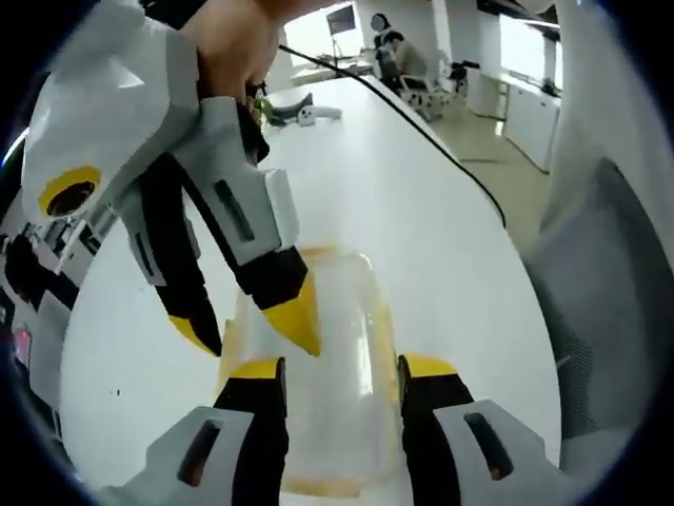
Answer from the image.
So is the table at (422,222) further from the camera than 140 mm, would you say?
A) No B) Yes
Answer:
B
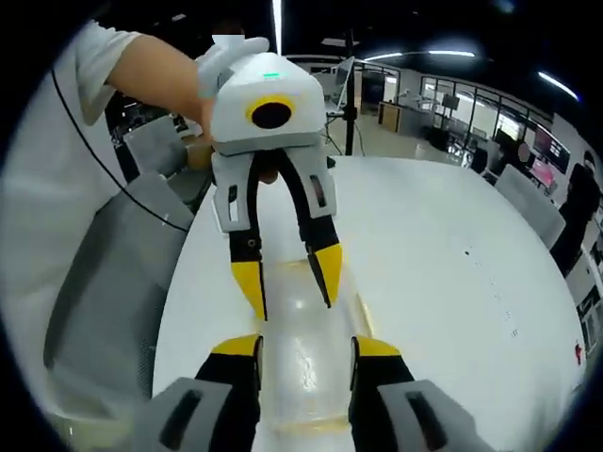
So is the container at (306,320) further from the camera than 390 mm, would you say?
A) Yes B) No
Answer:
B
